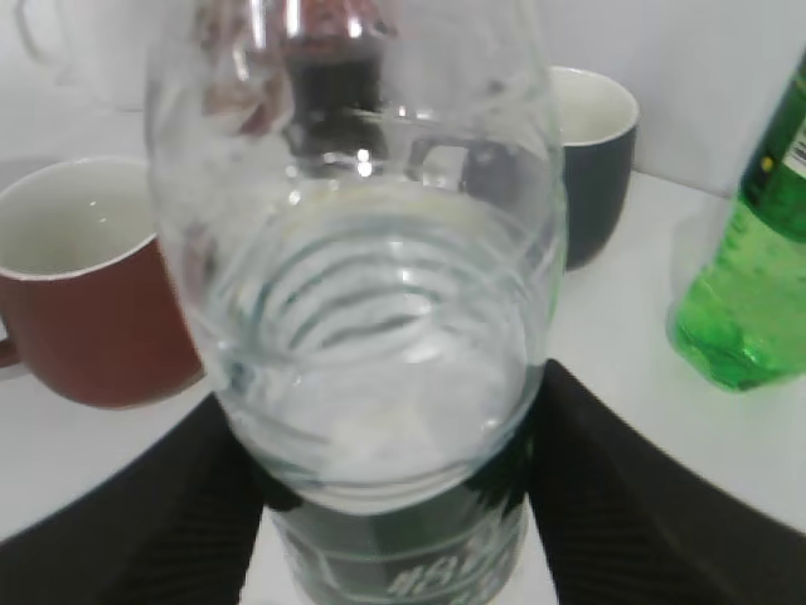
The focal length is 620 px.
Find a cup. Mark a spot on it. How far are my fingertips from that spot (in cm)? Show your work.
Where the fingertips would meet: pixel (399, 409), depth ≈ 12.1 cm
Cup: pixel (91, 315), depth ≈ 21.1 cm
Ahead = object depth - fingertip depth = 21.1 - 12.1 = 9.0 cm
Right of the fingertips ≈ -10.5 cm
Down from the fingertips ≈ -1.3 cm
Distance = sqrt(ahead^2 + right^2 + down^2) = sqrt(9.0^2 + (-10.5)^2 + (-1.3)^2) = 13.9 cm
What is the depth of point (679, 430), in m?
0.237
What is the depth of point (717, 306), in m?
0.244
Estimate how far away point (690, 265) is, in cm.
29.7
